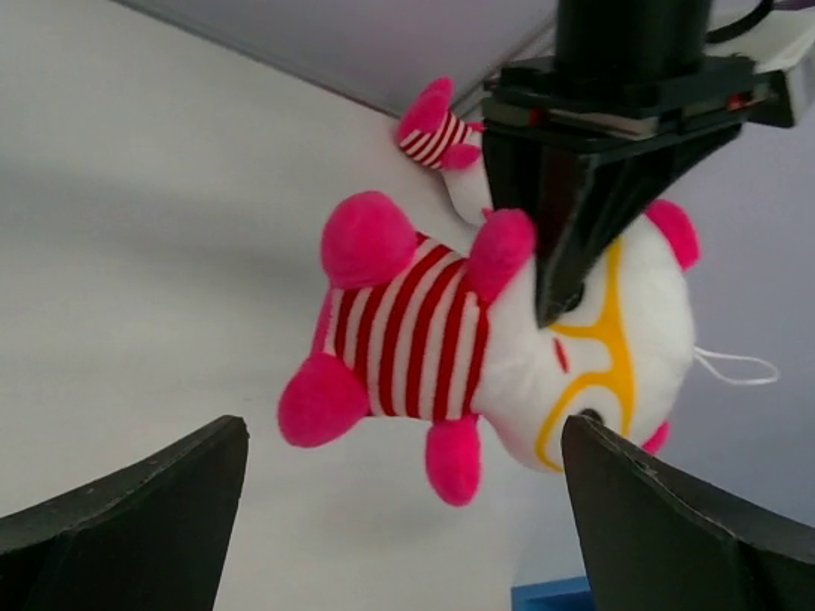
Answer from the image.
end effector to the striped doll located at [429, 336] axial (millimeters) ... 86
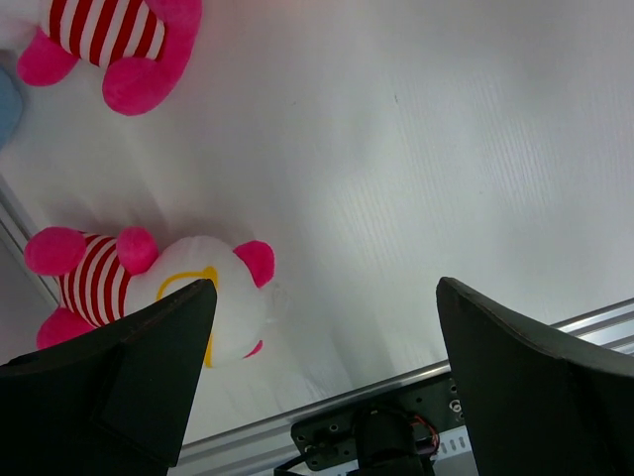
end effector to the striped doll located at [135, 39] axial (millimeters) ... 188
